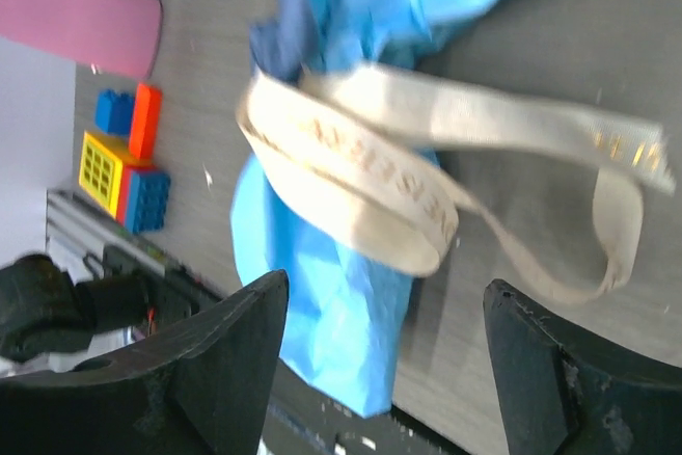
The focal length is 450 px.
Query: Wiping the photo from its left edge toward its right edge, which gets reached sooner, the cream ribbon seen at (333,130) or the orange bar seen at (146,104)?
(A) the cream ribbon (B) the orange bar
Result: B
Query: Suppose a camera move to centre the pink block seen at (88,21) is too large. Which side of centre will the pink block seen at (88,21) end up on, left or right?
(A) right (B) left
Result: A
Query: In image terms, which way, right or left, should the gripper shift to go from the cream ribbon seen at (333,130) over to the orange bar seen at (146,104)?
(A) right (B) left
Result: B
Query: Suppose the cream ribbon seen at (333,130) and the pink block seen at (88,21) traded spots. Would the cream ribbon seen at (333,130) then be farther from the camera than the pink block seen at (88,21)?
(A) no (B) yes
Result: B
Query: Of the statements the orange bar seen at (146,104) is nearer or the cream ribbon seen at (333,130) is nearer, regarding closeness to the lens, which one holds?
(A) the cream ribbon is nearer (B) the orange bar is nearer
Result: A
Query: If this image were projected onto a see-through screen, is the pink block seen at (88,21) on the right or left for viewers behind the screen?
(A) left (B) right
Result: B
